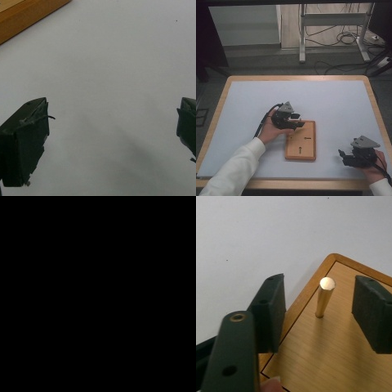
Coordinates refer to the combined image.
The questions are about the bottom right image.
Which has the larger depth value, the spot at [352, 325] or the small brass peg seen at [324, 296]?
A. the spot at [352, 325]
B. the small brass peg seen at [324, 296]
A
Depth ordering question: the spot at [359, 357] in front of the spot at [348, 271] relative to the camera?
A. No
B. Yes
B
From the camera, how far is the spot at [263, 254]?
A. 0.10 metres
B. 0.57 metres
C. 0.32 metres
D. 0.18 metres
D
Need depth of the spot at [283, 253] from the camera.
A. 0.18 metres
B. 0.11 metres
A
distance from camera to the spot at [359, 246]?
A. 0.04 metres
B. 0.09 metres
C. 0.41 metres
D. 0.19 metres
D
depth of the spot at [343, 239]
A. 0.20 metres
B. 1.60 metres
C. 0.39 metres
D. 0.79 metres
A
